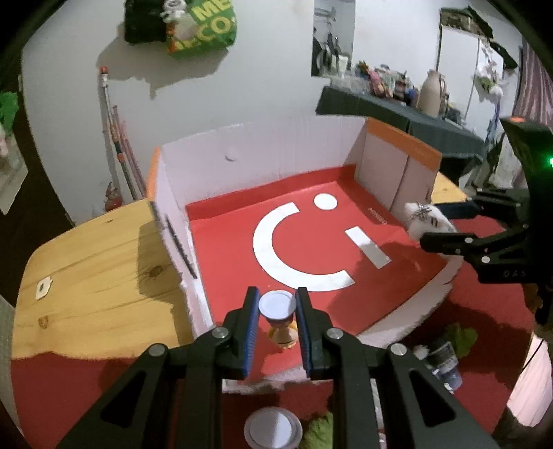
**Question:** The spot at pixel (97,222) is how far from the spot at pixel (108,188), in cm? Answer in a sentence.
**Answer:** Taking depth into account, the spot at pixel (108,188) and the spot at pixel (97,222) are 98.7 cm apart.

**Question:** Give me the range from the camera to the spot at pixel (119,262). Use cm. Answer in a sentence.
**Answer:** The distance from the camera to the spot at pixel (119,262) is 20.8 cm.

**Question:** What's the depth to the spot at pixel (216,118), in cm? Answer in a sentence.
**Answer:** Seen from the camera, the spot at pixel (216,118) lies at a depth of 95.0 cm.

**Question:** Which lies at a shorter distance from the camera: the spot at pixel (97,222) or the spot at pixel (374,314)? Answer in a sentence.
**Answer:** Measured from the camera, the closer of the spot at pixel (97,222) and the spot at pixel (374,314) is the spot at pixel (374,314).

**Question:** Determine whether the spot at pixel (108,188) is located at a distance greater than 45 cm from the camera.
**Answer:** Yes

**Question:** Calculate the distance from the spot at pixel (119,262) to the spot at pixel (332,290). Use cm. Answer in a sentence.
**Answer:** Measured in 3D, the distance from the spot at pixel (119,262) to the spot at pixel (332,290) is 24.6 cm.

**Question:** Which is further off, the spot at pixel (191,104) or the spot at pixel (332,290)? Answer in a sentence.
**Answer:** Of the spot at pixel (191,104) and the spot at pixel (332,290), the one with the larger depth is the spot at pixel (191,104).

